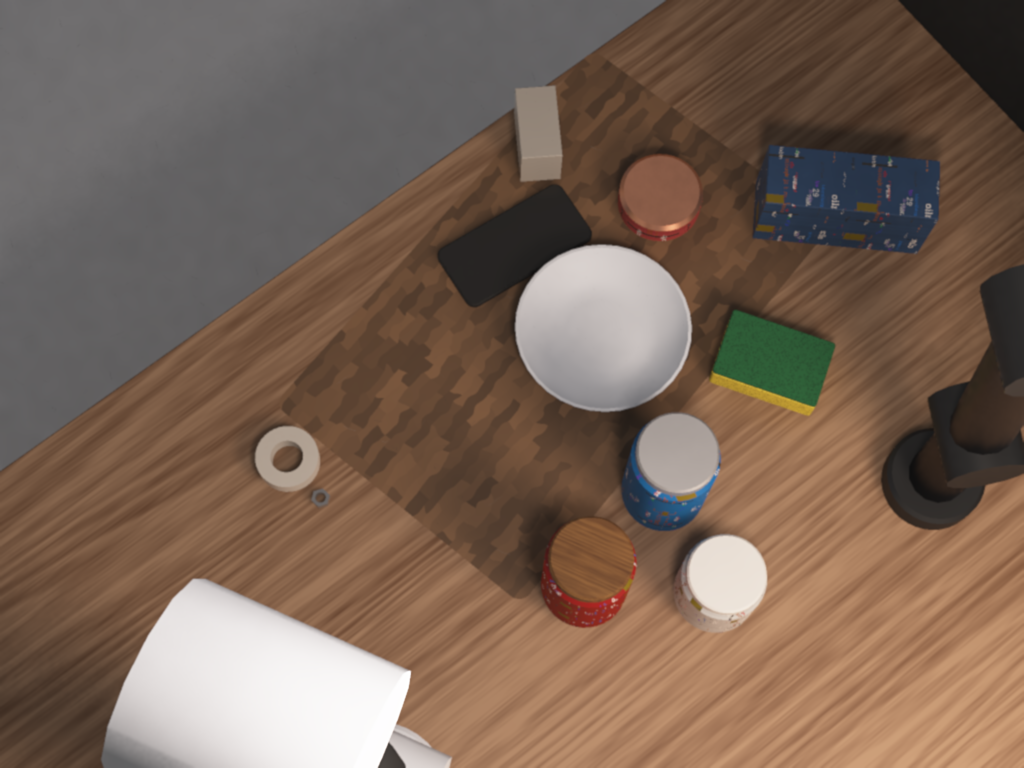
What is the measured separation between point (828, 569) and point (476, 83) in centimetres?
140.5

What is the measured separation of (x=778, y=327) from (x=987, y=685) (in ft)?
1.301

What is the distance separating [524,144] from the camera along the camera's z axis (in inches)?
68.82

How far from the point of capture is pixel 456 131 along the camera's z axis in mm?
2832

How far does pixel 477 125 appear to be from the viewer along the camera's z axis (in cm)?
283.6

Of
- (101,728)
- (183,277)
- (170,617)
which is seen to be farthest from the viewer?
(183,277)

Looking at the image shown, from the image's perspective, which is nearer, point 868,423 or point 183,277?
point 868,423

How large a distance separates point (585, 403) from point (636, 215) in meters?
0.203

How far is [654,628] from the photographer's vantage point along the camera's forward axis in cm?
166.3

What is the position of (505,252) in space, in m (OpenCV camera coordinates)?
(-0.007, -0.134, 1.766)

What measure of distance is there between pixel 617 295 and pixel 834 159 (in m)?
0.253

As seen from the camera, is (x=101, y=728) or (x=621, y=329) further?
(x=621, y=329)

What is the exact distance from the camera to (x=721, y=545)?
158.7cm

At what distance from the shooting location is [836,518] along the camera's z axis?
1.696 m

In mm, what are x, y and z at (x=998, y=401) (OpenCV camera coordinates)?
(378, 14, 1347)

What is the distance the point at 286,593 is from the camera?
1669 millimetres

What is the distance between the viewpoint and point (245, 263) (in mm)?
2760

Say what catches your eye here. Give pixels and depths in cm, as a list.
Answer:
- box (846, 199): 169.6 cm
